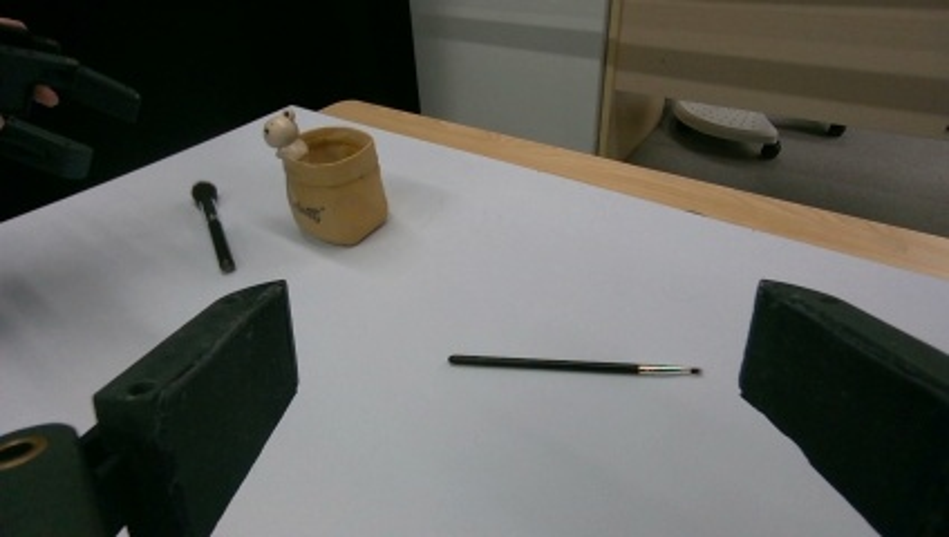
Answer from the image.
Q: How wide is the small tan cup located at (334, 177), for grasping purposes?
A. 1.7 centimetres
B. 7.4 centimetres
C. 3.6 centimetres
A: B
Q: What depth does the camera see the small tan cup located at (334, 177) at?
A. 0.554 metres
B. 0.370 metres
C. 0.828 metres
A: B
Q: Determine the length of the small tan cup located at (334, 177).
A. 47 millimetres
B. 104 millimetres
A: B
